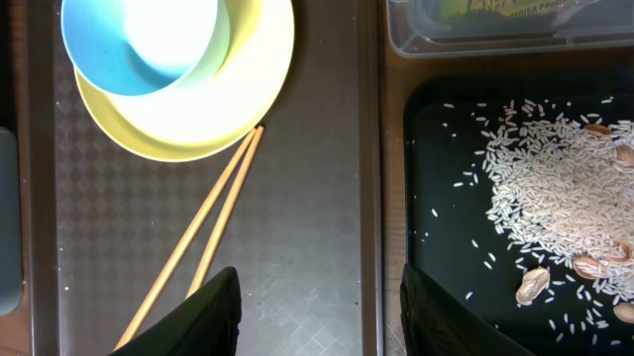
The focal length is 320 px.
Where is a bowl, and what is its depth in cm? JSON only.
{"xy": [146, 44], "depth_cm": 26.8}
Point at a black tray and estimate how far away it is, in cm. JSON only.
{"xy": [439, 153], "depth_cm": 22.9}
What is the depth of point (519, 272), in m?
0.220
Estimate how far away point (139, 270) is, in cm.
27.5
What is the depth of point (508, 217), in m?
0.220
